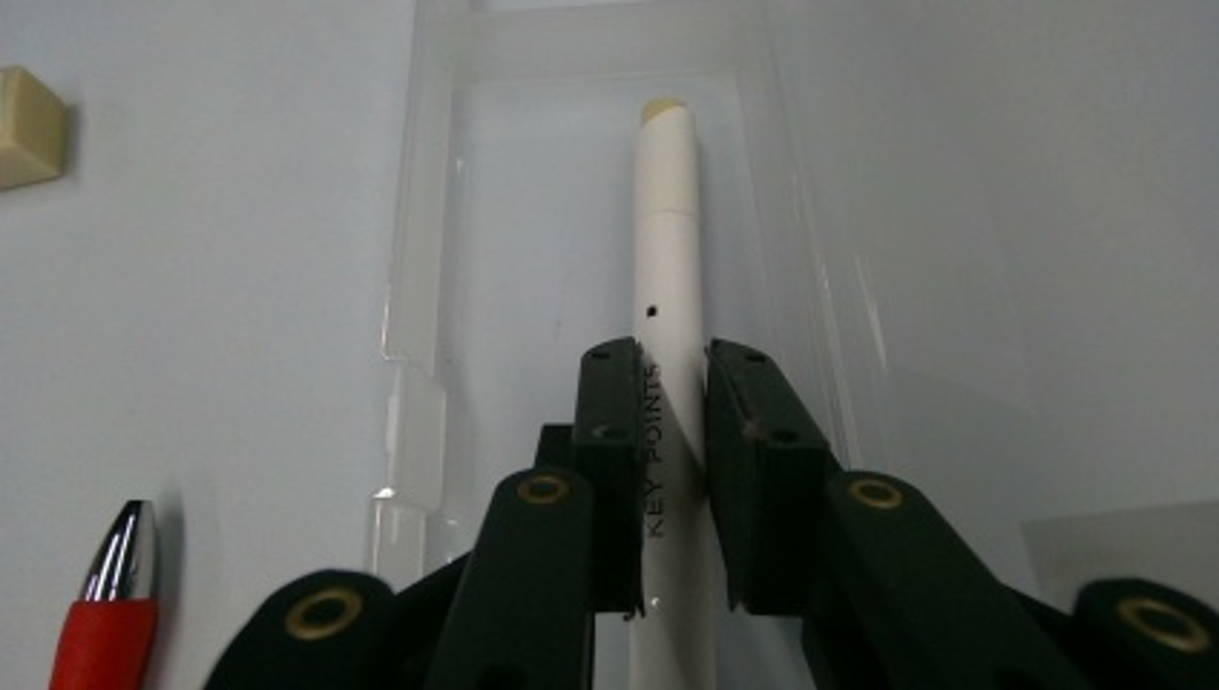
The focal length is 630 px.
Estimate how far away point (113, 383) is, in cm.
12.4
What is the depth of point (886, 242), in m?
0.128
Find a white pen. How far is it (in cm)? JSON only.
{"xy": [674, 628], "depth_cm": 7.8}
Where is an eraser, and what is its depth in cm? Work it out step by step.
Location: (33, 107)
Endpoints: (34, 76), (34, 182)
Apparent size = 182 - 76 = 106 px
Actual size ≈ 2.5 cm
Depth = focal length × actual size / apparent size = 630 × 2.5 / 106 = 14.9 cm
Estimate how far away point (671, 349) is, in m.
0.092
